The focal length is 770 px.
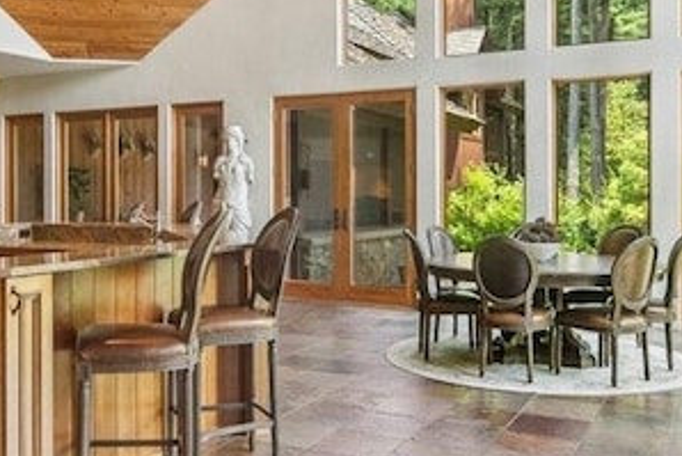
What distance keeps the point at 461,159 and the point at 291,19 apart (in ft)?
8.53

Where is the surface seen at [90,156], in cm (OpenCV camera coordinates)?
(-352, -99, 1046)

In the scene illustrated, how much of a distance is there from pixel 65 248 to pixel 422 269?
9.77 feet

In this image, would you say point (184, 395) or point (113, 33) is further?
point (113, 33)

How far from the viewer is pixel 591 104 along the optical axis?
25.0ft

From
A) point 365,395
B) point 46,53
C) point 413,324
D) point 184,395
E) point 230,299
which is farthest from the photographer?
point 46,53

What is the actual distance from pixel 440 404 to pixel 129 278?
2189 millimetres

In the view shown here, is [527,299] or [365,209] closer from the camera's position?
[527,299]

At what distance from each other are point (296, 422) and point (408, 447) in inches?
27.4

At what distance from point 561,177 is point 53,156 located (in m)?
6.90

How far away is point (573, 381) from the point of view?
530 centimetres

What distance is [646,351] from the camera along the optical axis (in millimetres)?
5461

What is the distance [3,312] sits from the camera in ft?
8.33

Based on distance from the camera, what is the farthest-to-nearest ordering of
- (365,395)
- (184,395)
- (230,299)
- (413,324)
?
(413,324)
(365,395)
(230,299)
(184,395)

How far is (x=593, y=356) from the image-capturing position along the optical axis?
6.03m

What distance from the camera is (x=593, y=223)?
7.63 m

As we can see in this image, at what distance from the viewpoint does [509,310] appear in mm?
5425

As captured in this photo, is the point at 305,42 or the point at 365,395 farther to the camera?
the point at 305,42

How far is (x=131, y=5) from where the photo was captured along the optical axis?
8947 millimetres

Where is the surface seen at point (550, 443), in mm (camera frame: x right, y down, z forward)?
(1044, 1080, 4004)

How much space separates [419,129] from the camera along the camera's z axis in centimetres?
822

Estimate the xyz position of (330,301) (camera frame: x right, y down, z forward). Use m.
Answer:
(-0.14, 0.83, 8.78)

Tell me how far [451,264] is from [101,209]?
6.15 meters
